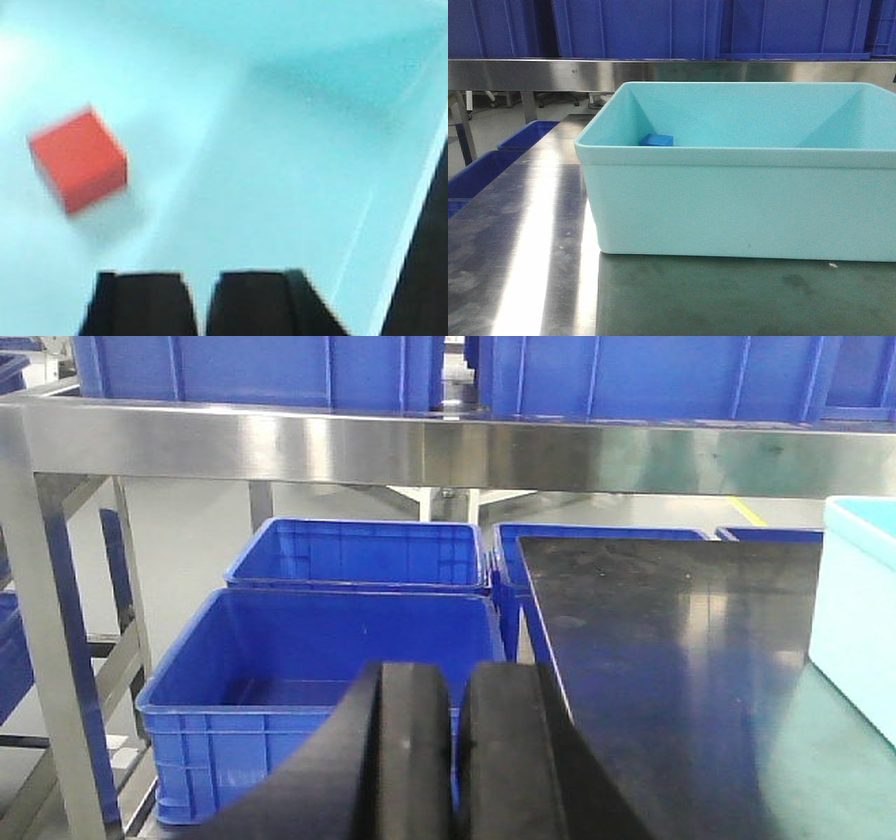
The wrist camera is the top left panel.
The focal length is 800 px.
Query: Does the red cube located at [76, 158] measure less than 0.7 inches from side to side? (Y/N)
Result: N.
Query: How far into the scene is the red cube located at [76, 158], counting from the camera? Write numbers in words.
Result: Fifteen inches.
